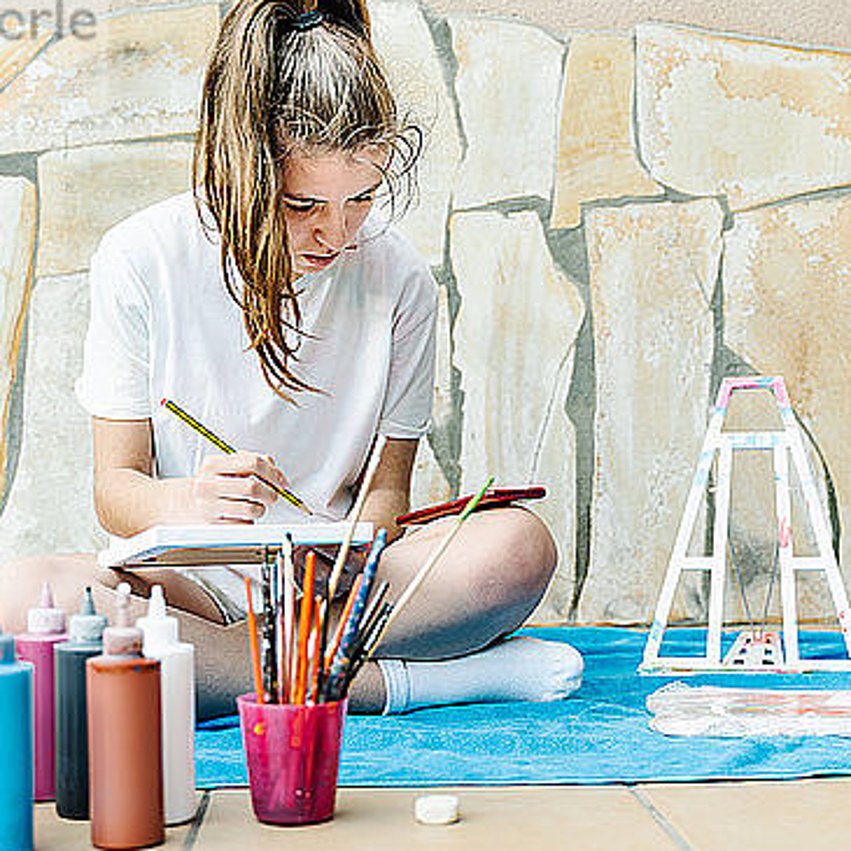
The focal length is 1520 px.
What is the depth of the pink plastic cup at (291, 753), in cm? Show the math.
Edge pixels: (291, 704), (291, 826)
Real size: about 8.7 cm
Apparent size = 826 - 704 = 122 px
Distance from the camera = focal length * real size / apparent size = 1520 * 8.7 / 122 = 108.4 cm
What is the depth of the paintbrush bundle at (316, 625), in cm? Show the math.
Edge pixels: (290, 533), (290, 705)
Real size: about 12.4 cm
Apparent size = 705 - 533 = 172 px
Distance from the camera = focal length * real size / apparent size = 1520 * 12.4 / 172 = 109.6 cm
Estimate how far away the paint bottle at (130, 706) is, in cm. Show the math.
Edge pixels: (120, 592), (128, 850)
Real size: about 17.4 cm
Apparent size = sqrt((128 - 120)^2 + (850 - 592)^2) = 258 px
Distance from the camera = focal length * real size / apparent size = 1520 * 17.4 / 258 = 102.5 cm
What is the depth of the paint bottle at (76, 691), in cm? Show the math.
Edge pixels: (87, 588), (67, 820)
Real size: about 16.5 cm
Apparent size = sqrt((87 - 67)^2 + (820 - 588)^2) = 233 px
Distance from the camera = focal length * real size / apparent size = 1520 * 16.5 / 233 = 107.6 cm
